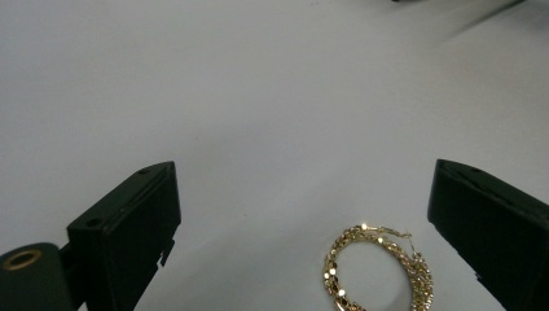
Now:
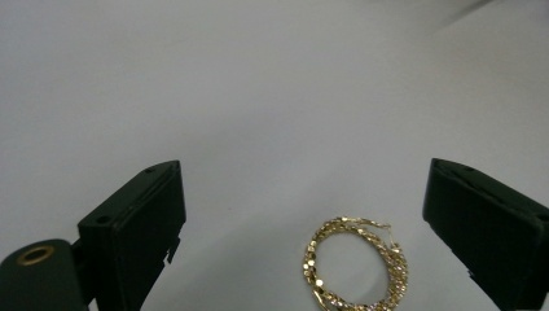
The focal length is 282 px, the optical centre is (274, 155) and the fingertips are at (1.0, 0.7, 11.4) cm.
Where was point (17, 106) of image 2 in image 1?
[22, 108]
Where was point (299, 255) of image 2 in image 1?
[318, 264]
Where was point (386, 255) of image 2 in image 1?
[409, 266]
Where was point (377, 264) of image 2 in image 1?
[399, 275]
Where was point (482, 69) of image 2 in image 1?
[488, 81]
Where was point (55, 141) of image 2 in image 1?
[61, 143]
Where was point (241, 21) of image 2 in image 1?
[248, 28]
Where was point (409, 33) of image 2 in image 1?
[416, 45]
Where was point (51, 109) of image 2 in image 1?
[56, 111]
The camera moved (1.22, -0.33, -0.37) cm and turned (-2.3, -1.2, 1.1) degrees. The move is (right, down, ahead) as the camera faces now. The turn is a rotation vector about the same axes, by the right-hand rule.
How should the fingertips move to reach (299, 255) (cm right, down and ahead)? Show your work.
Match in image 1: (318, 264)
Lens distortion: small
With the camera's turn undone = (318, 264) rotated by (2.3, 1.2, -1.1) degrees = (325, 251)
Parallax in x = 325 - 299 = 26 px
Pixels from centre = 325 - 274 = 51 px
Depth = (focal length * move right - pixels from centre * move ahead) / parallax = (282 * 1.22 - 51 * (-0.37)) / 26 = (344.04 - (-18.87)) / 26 = 362.91 / 26 = 14.0 cm
Right of the camera = (x - centre x) * depth / focal length = (299 - 274) * 14.0 / 282 = 1.2 cm
Down from the camera = (y - centre y) * depth / focal length = (255 - 155) * 14.0 / 282 = 5.0 cm
From the fingertips = (right, down, depth) - fingertips = (1.2, 5.0, 14.0) - (1.0, 0.7, 11.4) = (0.2, 4.3, 2.6) cm
Would the fingertips close on that exact spot? no
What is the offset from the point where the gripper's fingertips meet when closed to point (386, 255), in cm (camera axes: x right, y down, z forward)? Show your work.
Match in image 1: (409, 266)
Lens distortion: small
With the camera's turn undone = (409, 266) rotated by (2.3, 1.2, -1.1) degrees = (416, 252)
Parallax in x = 416 - 386 = 30 px
Pixels from centre = 416 - 274 = 142 px
Depth = (focal length * move right - pixels from centre * move ahead) / parallax = (282 * 1.22 - 142 * (-0.37)) / 30 = (344.04 - (-52.54)) / 30 = 396.58 / 30 = 13.2 cm
Right of the camera = (x - centre x) * depth / focal length = (386 - 274) * 13.2 / 282 = 5.2 cm
Down from the camera = (y - centre y) * depth / focal length = (255 - 155) * 13.2 / 282 = 4.7 cm
From the fingertips = (right, down, depth) - fingertips = (5.2, 4.7, 13.2) - (1.0, 0.7, 11.4) = (4.2, 4.0, 1.8) cm
Would the fingertips close on that exact spot? no
